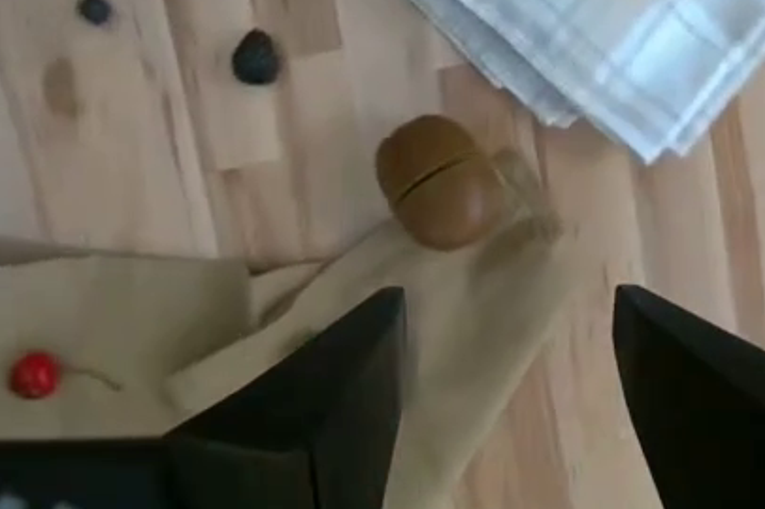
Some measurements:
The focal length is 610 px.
[INFO] end-effector offset to the small red berry at (31, 374): 24.0 cm to the left, 14.2 cm down, 17.5 cm forward
[INFO] the brown kiwi at (439, 181) left-right relation to gripper: left
[INFO] TCP approach distance the brown kiwi at (439, 181): 16.5 cm
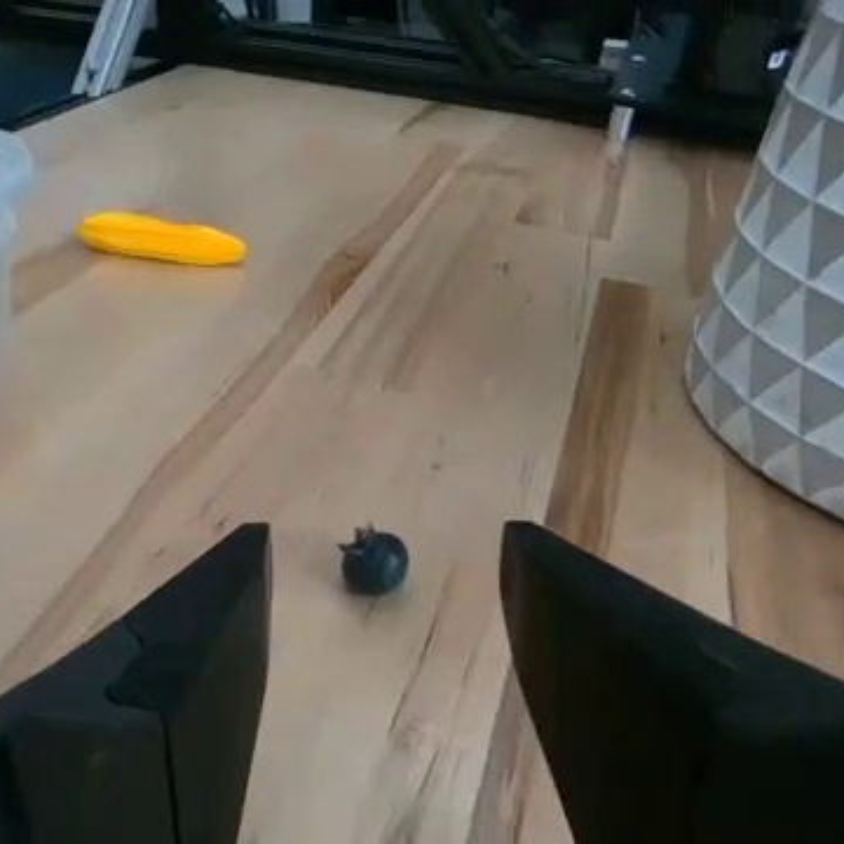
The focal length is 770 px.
[INFO] TCP approach distance the small dark berry: 5.0 cm
